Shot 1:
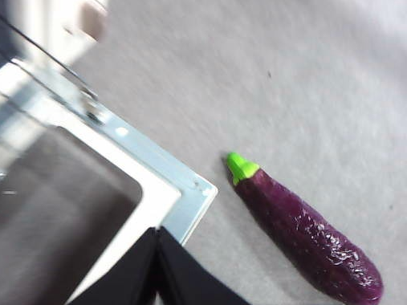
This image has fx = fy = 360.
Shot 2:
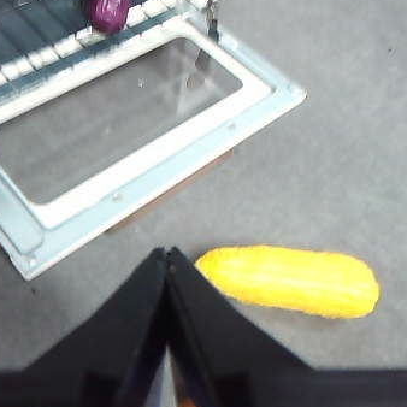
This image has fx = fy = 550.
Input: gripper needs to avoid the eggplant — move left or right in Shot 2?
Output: Right
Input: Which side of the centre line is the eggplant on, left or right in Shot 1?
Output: Right
